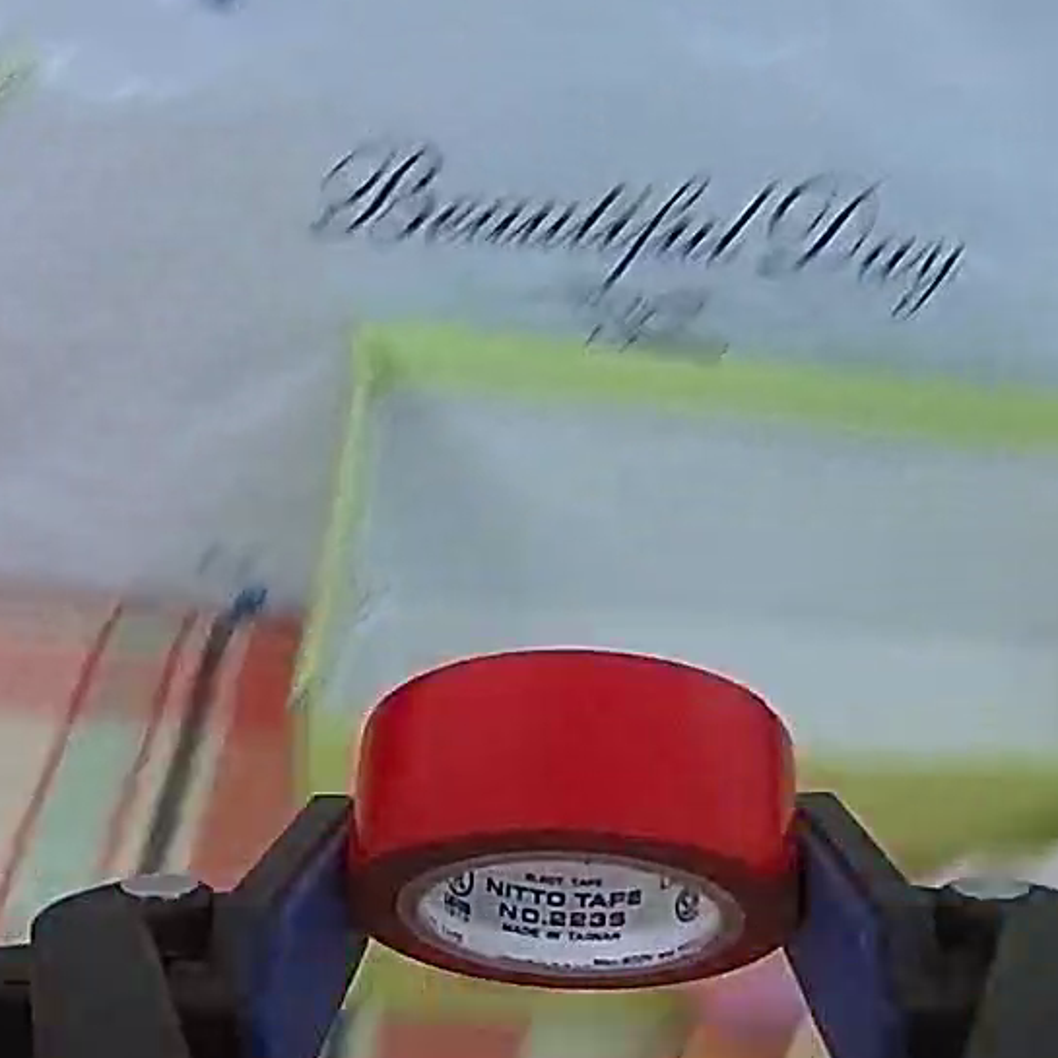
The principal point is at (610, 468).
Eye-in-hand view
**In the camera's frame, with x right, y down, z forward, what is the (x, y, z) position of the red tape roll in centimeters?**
(0.0, 3.1, 12.2)

